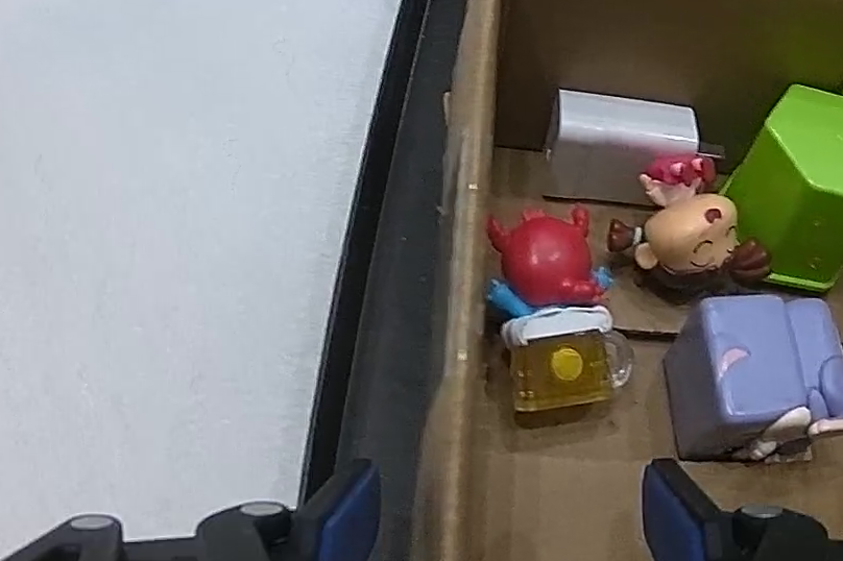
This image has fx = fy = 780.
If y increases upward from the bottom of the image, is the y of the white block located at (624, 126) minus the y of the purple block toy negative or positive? Positive.
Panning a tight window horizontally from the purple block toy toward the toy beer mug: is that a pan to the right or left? Left.
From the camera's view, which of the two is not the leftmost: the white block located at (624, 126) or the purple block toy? The purple block toy.
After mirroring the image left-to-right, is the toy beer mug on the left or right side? Left.
